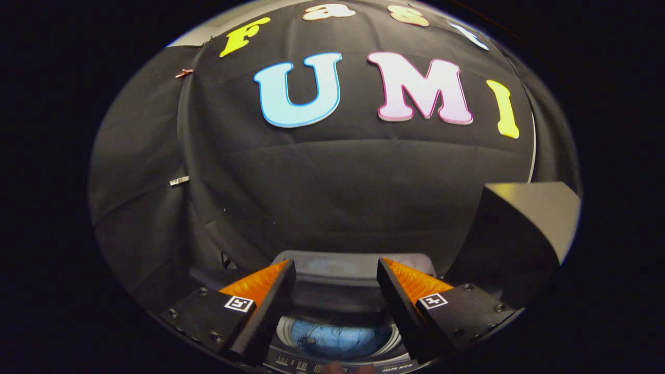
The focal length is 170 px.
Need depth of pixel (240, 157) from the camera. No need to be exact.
22in
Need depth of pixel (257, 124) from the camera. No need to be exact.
20in
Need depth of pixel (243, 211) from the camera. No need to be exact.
26in
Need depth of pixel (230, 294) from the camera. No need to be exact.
3in
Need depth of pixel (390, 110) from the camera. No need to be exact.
17in
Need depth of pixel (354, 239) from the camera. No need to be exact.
25in
